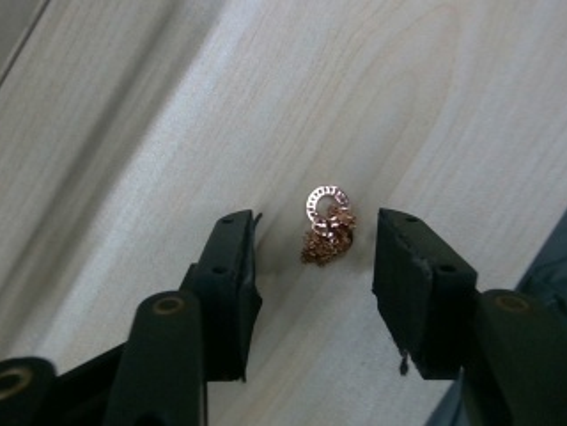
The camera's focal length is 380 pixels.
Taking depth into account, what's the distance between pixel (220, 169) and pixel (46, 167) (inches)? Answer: Just about 2.0 in.
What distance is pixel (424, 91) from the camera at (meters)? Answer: 0.114 m from the camera.
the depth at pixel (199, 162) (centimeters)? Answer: Its depth is about 11.4 cm.
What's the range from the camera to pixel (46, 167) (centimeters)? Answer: Its depth is about 11.3 cm.
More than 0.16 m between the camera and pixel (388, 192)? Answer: No
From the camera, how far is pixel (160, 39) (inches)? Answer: The depth is 4.4 in.
